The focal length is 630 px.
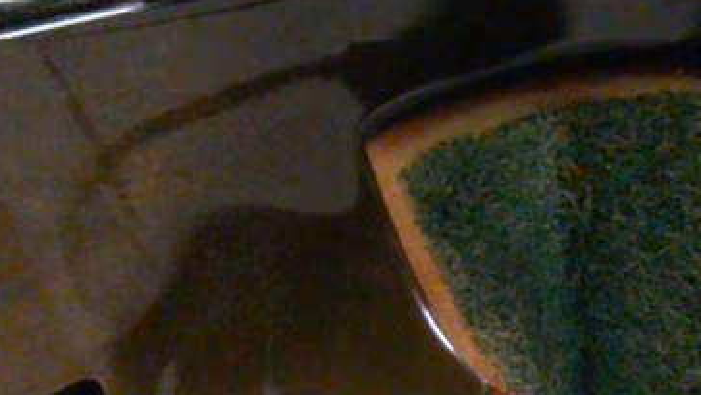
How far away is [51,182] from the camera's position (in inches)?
4.14

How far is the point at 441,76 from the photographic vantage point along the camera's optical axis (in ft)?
0.30

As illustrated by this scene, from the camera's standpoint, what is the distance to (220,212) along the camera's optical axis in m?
0.10

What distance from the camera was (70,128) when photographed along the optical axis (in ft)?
0.34

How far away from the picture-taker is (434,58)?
91mm

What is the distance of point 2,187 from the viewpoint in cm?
10.7

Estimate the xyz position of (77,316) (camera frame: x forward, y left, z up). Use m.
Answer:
(0.109, 0.044, -0.020)

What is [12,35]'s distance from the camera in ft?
0.33

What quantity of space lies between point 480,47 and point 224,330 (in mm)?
61

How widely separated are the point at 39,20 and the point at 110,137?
0.02 m

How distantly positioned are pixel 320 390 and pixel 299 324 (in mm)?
12

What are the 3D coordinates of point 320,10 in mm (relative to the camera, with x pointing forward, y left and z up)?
(93, 4, 27)

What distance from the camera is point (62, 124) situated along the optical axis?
10.3 centimetres

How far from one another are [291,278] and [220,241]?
0.01 metres

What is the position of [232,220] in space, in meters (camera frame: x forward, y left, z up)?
(0.101, 0.018, -0.004)

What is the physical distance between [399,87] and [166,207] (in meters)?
0.04

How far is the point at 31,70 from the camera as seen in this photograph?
102 millimetres

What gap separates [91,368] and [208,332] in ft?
0.07
